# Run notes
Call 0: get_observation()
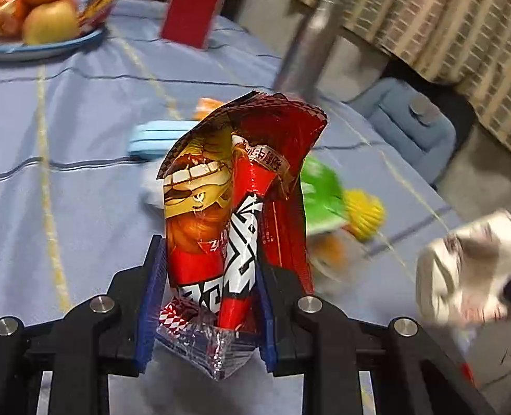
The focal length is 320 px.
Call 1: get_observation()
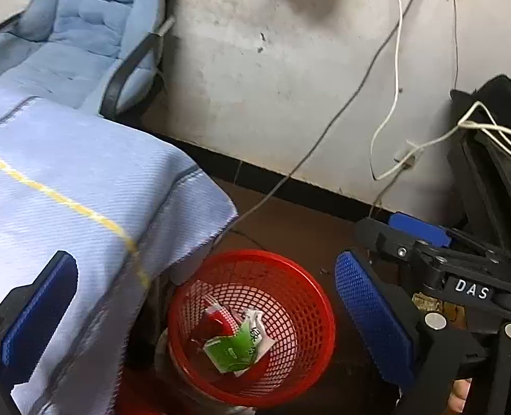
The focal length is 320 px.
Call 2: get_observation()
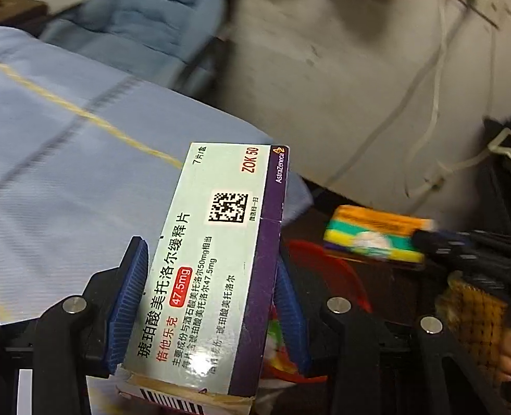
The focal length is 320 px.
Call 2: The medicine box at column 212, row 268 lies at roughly 10.6 cm from the camera.
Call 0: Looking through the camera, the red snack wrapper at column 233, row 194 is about 11.7 cm away.
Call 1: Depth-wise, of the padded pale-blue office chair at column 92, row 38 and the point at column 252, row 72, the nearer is the padded pale-blue office chair at column 92, row 38.
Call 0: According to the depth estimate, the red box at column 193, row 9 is 49.2 cm from the camera.
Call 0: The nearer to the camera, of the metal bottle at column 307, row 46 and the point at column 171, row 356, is the point at column 171, row 356.
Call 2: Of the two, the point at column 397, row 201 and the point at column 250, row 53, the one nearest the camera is the point at column 250, row 53.
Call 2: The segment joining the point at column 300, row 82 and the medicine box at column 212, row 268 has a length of 99.3 cm.
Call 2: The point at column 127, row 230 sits 18.8 cm from the camera.
